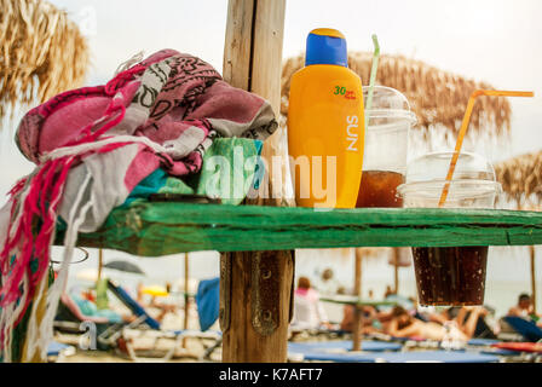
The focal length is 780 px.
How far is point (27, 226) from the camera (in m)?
0.607
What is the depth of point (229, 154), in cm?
69.6
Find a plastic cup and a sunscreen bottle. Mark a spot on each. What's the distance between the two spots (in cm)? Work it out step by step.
Plastic cup: at (450, 261), depth ~ 80.3 cm
Sunscreen bottle: at (326, 125), depth ~ 73.0 cm
Gap across the image ~ 18.8 cm
Depth gap = 80.3 - 73.0 = 7.3 cm
Distance = sqrt(gap across the image**2 + depth gap**2) = sqrt(18.8**2 + 7.3**2) = 20.2 cm
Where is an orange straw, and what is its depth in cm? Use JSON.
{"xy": [465, 131], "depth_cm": 81.3}
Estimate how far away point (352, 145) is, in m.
0.738
